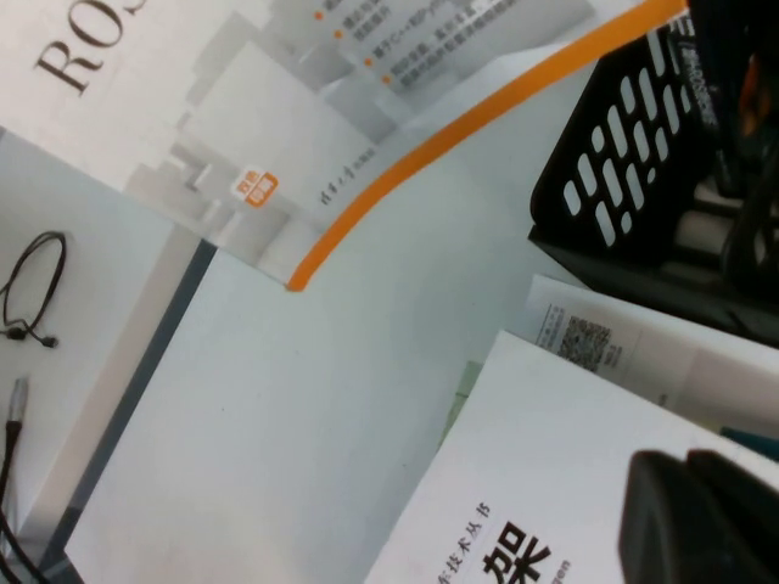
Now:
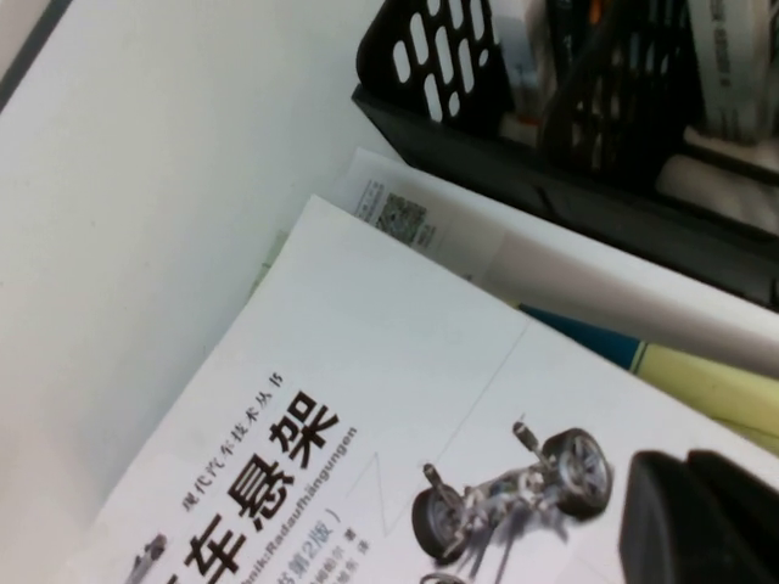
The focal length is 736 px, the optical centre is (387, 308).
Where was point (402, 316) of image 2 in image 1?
[601, 446]
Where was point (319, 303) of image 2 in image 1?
[517, 434]
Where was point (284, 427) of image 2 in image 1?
[497, 559]
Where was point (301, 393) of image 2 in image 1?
[509, 524]
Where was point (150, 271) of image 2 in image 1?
[350, 396]
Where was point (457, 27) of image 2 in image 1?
[622, 156]
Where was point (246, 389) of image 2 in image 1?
[455, 519]
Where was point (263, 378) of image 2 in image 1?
[471, 509]
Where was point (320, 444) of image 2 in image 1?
[535, 577]
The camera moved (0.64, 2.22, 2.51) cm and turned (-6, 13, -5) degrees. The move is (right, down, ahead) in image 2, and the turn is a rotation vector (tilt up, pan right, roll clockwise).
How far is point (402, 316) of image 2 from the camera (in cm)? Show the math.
In image 1: (601, 446)
Lens distortion: small
Corrected for the turn = (601, 446) rotated by (6, -13, 5) degrees = (418, 374)
Disparity in y = 374 - 316 = 58 px
Pixels from centre = 374 - 308 = 66 px
Depth = (focal length * move down - pixels from centre * move ahead) / disparity = (736 * 2.22 - 66 * 2.51) / 58 = (1633.92 - 165.66) / 58 = 1468.26 / 58 = 25.3 cm
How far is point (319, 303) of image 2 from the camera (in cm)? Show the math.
In image 1: (517, 434)
Lens distortion: small
Corrected for the turn = (517, 434) rotated by (6, -13, 5) degrees = (340, 358)
Disparity in y = 358 - 303 = 55 px
Pixels from centre = 358 - 308 = 50 px
Depth = (focal length * move down - pixels from centre * move ahead) / disparity = (736 * 2.22 - 50 * 2.51) / 55 = (1633.92 - 125.5) / 55 = 1508.42 / 55 = 27.4 cm
